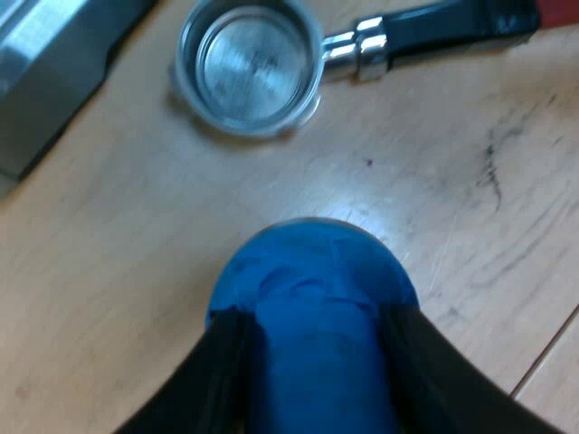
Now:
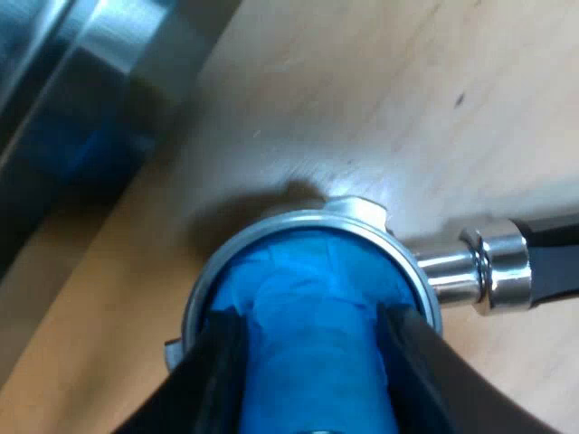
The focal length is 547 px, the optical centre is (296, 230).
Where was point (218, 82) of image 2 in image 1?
out of view
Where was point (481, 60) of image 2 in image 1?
out of view
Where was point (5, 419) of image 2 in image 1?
[138, 105]
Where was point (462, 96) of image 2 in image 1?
out of view
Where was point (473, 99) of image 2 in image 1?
out of view
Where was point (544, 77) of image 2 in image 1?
out of view
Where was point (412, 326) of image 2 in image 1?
on the gripper
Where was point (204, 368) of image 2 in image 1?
on the gripper
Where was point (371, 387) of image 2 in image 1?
on the gripper
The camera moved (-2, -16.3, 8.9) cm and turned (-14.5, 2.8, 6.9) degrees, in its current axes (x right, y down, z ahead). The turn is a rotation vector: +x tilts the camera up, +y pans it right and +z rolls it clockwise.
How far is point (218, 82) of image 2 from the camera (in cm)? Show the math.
Same point in image 1: out of view, so can't triangulate
Estimated depth ≈ 14.1 cm
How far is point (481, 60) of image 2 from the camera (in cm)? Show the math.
Same point in image 1: out of view, so can't triangulate
Estimated depth ≈ 14.8 cm
